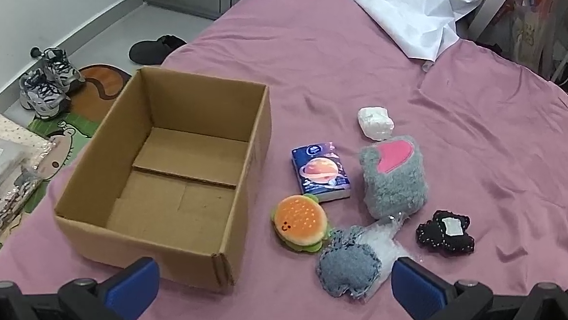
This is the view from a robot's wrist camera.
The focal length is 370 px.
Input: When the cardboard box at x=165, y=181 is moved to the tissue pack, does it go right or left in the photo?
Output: right
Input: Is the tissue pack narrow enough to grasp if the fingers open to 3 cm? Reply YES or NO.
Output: NO
